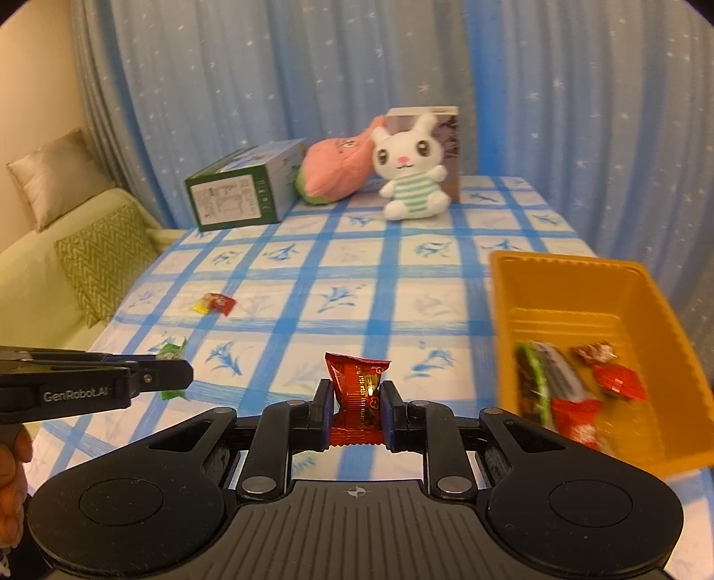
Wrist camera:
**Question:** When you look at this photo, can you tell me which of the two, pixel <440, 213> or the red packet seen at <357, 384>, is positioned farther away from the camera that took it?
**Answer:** pixel <440, 213>

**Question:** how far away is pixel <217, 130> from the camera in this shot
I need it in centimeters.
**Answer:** ~96.3 cm

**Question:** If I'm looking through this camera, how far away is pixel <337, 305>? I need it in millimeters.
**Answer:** ~424 mm

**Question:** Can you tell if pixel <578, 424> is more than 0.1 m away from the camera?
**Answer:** yes

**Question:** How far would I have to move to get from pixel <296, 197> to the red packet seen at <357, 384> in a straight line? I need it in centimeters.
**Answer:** ~65.9 cm

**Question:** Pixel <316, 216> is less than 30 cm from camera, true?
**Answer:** no

